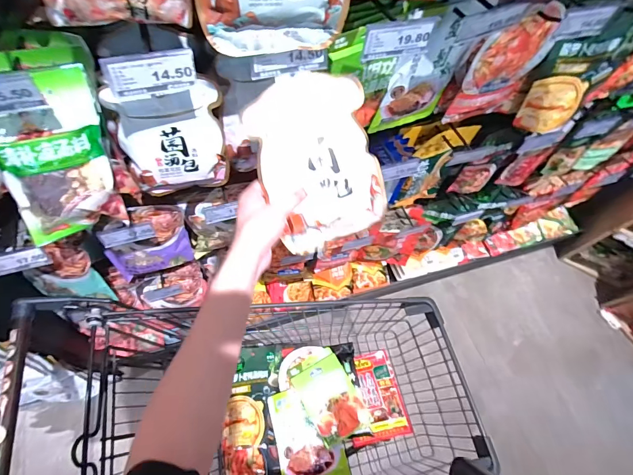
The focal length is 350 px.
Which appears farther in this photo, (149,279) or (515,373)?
(515,373)

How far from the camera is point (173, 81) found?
40.2 cm

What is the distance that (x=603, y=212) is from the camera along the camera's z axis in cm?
169.3

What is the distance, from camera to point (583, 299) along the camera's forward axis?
1755mm

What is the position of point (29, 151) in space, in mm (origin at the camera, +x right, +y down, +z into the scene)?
(-373, -112, 418)

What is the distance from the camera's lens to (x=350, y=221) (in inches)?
20.14

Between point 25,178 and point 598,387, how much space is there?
1.996 meters

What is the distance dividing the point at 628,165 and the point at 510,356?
0.806 meters

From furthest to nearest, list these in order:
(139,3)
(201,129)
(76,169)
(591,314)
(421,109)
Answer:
(591,314) > (421,109) > (201,129) > (76,169) > (139,3)

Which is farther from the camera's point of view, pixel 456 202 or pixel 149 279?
pixel 456 202

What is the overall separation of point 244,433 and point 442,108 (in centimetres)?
91.7

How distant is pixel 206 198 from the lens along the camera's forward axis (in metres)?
0.751

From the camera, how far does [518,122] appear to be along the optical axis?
2.829ft

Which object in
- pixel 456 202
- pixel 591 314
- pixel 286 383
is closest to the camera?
pixel 286 383

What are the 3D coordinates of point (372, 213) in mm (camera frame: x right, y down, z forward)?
(76, -35, 518)

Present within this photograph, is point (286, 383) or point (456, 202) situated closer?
point (286, 383)

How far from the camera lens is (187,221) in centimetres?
77.7

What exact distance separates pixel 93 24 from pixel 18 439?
4.848 feet

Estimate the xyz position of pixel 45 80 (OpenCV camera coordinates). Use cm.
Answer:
(-33.6, -19.5, 40.2)

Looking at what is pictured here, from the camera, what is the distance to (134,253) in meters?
0.775

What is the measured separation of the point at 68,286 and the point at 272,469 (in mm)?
684

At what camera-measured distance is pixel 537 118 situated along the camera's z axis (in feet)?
2.738

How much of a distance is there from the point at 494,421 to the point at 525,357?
289mm
